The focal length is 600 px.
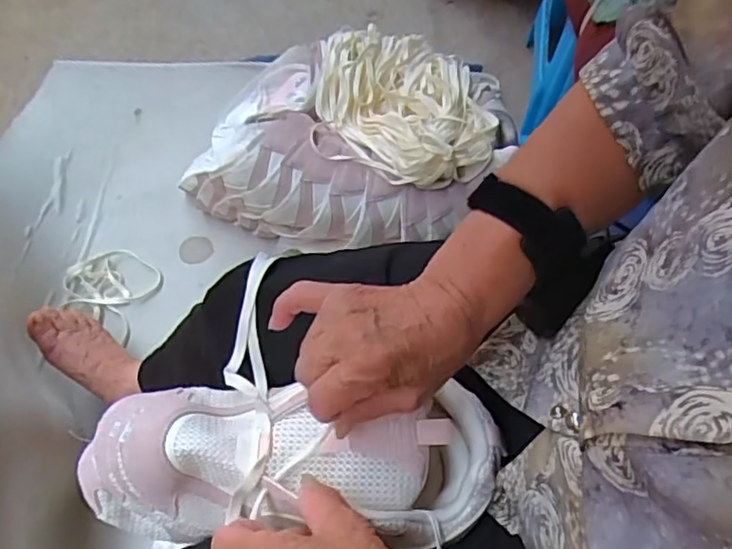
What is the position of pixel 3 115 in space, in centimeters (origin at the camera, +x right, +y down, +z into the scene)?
(-63.3, -27.8, 108.8)

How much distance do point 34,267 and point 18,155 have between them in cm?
20.5

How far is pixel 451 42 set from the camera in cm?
109.2

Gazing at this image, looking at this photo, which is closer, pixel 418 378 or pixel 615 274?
pixel 615 274

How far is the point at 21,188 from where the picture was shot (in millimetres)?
941

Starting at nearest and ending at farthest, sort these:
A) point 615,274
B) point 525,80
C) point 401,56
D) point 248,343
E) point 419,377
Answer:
1. point 615,274
2. point 419,377
3. point 248,343
4. point 401,56
5. point 525,80

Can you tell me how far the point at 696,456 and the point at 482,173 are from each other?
22.56 inches

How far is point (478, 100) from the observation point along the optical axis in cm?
82.4

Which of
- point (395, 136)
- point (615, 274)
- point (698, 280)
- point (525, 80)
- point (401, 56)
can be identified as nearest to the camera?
point (698, 280)

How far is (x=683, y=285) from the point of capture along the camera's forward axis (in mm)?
247

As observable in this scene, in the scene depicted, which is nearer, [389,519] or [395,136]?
[389,519]

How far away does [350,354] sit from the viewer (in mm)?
322

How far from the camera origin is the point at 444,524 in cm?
37.5

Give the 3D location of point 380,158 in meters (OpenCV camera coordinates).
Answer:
(0.019, -0.149, 0.772)

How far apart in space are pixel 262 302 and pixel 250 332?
0.024m

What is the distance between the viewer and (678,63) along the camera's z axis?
294 mm

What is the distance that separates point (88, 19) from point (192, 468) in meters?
1.064

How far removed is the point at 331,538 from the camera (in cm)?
30.1

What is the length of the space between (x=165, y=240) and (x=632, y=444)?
822mm

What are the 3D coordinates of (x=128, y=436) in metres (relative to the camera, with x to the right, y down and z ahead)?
(-0.150, 0.104, 0.393)

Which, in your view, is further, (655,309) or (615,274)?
(615,274)

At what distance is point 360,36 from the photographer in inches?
34.60

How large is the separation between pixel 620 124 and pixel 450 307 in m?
0.135
